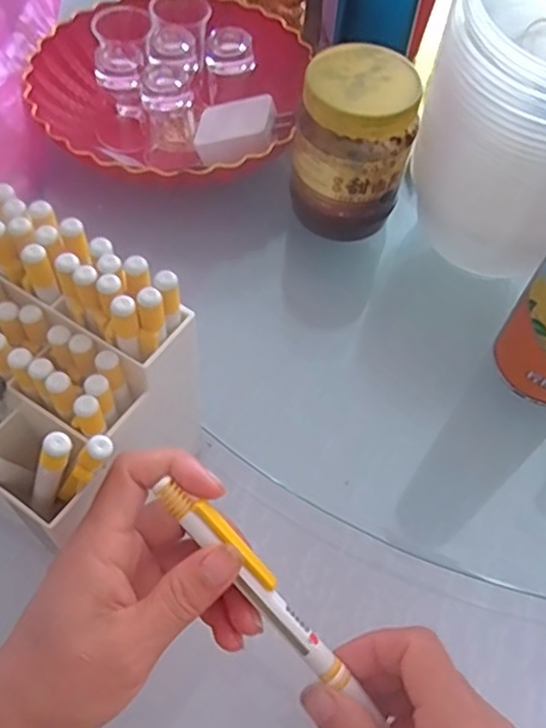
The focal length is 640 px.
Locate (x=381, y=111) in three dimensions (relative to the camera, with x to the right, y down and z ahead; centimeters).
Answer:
(6.2, -14.2, 36.8)

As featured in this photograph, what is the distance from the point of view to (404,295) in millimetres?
496

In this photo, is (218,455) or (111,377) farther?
(218,455)

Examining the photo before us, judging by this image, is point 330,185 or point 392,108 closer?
point 392,108

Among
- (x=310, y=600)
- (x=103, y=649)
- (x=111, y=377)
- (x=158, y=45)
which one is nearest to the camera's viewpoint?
(x=103, y=649)

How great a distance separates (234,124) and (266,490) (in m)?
0.259

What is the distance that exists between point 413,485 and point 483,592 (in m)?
0.173

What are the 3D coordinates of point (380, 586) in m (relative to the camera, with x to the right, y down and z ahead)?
(0.060, 0.124, 0.355)

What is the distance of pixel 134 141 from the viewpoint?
493 millimetres

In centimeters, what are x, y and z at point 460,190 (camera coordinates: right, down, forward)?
(11.6, -10.7, 40.1)

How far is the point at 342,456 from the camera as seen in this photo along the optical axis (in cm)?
54.9

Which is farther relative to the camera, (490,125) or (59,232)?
(490,125)

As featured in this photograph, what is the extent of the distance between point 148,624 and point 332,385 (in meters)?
0.330

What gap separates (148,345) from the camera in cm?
26.8

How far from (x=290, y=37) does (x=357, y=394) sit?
288 millimetres

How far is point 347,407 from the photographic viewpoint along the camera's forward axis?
1.782 ft

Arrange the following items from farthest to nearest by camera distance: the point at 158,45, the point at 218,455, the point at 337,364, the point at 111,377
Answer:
1. the point at 337,364
2. the point at 158,45
3. the point at 218,455
4. the point at 111,377

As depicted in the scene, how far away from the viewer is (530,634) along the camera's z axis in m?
0.348

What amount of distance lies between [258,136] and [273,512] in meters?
0.257

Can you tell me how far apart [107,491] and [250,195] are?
0.298 meters

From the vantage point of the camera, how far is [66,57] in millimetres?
506

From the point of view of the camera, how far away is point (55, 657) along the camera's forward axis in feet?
0.768

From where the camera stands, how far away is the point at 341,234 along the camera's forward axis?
44.4 cm
